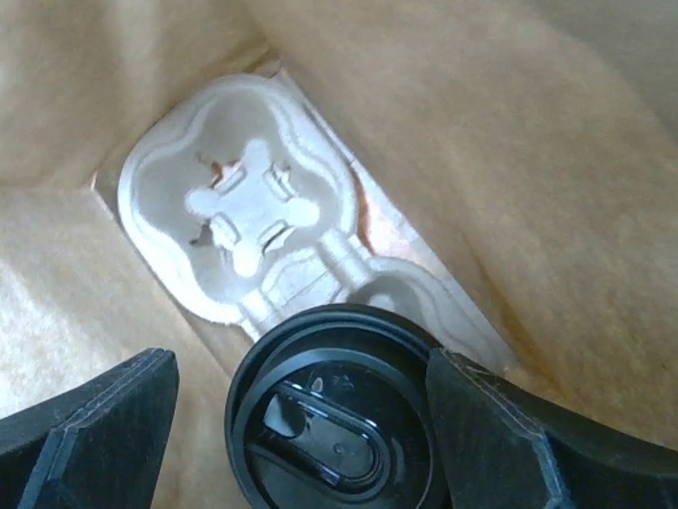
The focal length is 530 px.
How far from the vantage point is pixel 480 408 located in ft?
0.353

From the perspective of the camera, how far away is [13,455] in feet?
0.217

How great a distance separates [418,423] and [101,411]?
8.0cm

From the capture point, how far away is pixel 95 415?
9.1 centimetres

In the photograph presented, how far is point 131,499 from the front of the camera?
107 millimetres

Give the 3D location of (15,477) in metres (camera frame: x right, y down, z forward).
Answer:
(-0.043, 0.029, 0.065)

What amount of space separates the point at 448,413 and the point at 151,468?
2.98 inches

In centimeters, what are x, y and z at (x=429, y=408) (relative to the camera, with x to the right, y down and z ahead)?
(2.4, 4.0, 13.8)

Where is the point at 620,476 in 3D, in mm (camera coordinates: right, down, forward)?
(33, 26, 63)

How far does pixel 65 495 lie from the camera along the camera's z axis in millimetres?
79

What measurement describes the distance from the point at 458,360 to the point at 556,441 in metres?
0.052

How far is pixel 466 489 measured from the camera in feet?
0.379

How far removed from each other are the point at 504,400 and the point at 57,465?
8.0cm

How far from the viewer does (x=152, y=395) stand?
0.124 m

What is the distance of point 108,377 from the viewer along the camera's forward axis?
11.0 centimetres

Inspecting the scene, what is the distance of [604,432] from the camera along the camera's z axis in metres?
0.088
